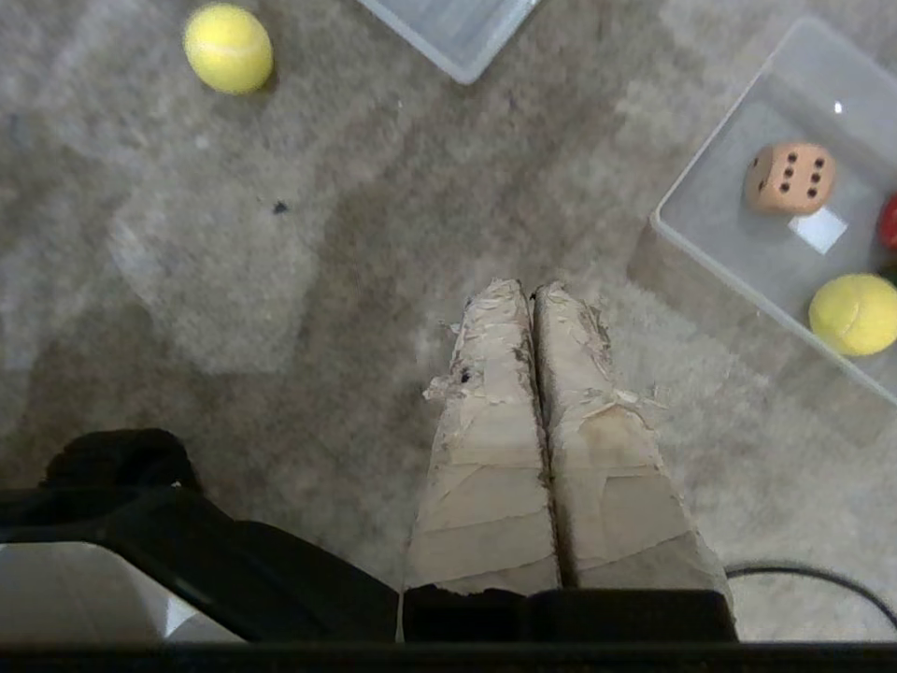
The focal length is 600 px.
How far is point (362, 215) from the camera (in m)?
0.517
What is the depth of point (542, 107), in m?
0.497
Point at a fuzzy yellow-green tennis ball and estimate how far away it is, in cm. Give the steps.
Pixel: (859, 307)
Opposite edges: (828, 283), (890, 345)
Size in pixels = √((890 - 828)² + (345 - 283)²) = 88 px
Real size ≈ 6.4 cm
Depth = focal length · real size / size in pixels = 600 · 6.4 / 88 = 43.6 cm
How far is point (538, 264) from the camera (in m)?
0.512
